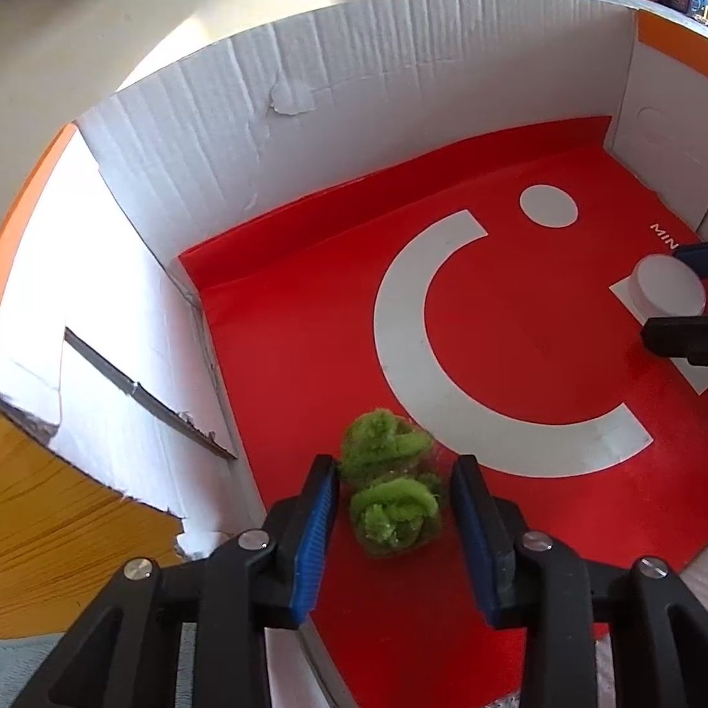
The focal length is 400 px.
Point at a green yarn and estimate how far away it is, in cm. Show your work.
Position in the image: (380, 443)
Endpoints: (340, 459), (420, 429)
Span in the image = sqrt((420 - 340)^2 + (459 - 429)^2) = 85 px
Actual span ≈ 2.5 cm
Depth = focal length * actual span / span in the image = 400 * 2.5 / 85 = 11.8 cm
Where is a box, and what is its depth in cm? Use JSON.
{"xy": [81, 300], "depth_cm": 7.3}
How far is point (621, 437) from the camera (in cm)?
12.9
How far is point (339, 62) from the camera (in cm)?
12.0
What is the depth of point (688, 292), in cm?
14.3
